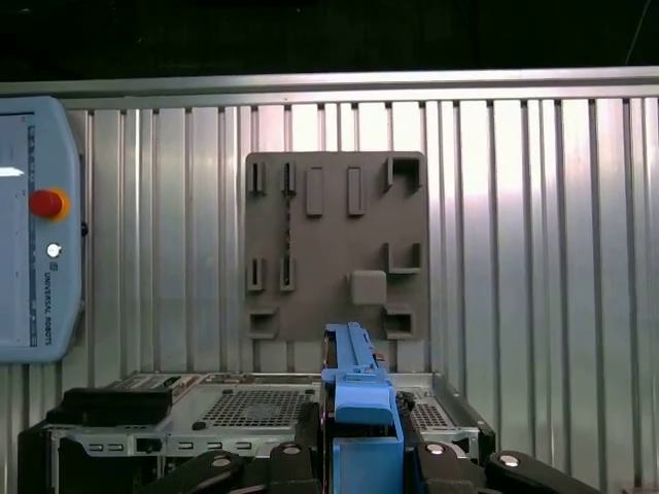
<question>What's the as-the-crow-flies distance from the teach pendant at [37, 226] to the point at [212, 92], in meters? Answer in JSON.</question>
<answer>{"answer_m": 0.247}</answer>
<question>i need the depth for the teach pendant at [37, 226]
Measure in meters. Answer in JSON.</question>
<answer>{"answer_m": 0.441}</answer>
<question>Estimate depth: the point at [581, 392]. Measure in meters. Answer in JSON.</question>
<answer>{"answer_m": 0.466}</answer>
